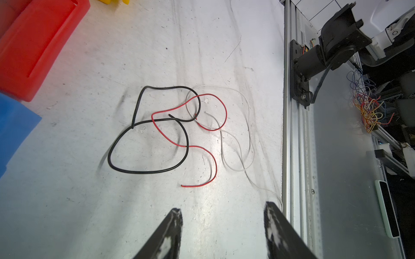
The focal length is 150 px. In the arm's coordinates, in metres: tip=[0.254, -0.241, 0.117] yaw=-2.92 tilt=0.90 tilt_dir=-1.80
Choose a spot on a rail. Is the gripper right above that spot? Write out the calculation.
Rail: pixel (289, 134)
Going straight down, the gripper lands at: (175, 197)
Offset right in the image ≈ 0.252 m
Offset up in the image ≈ 0.111 m
Image right, in the arm's axes = (cos(yaw), sin(yaw)) = (cos(-2.92), sin(-2.92)) = (-0.976, -0.220)
Image up, in the arm's axes = (-sin(yaw), cos(yaw)) = (0.220, -0.976)
Move = offset right · image right + offset up · image up = 0.252 · (-0.976, -0.220) + 0.111 · (0.220, -0.976) = (-0.222, -0.164) m
New position = tip + move = (0.254, -0.241) + (-0.222, -0.164) = (0.032, -0.405) m
Length of the move = √((-0.222)² + (-0.164)²) = 0.276 m
Lined up (within 0.02 m)? 0.276 ≥ 0.02, so no
